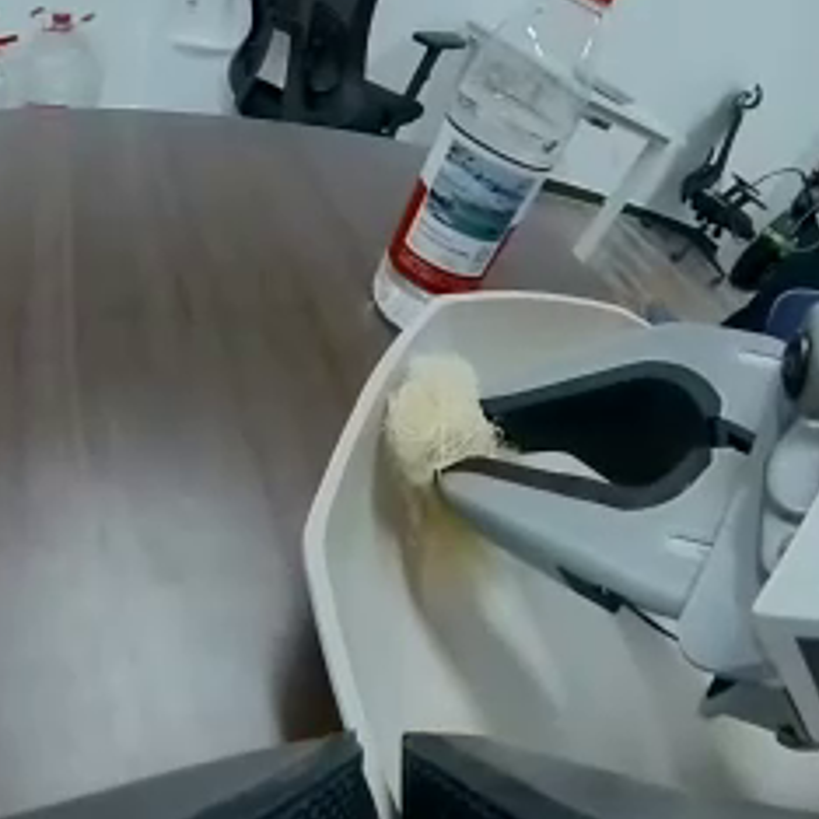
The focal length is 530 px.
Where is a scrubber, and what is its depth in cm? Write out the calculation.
Pixel: (435, 418)
Endpoints: (410, 364), (452, 464)
Size in the image = √((452 − 410)² + (464 − 364)²) = 108 px
Actual size ≈ 3.7 cm
Depth = focal length × actual size / size in the image = 530 × 3.7 / 108 = 18.2 cm
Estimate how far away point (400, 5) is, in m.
1.842
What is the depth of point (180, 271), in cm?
29.0
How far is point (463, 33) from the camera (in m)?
2.025
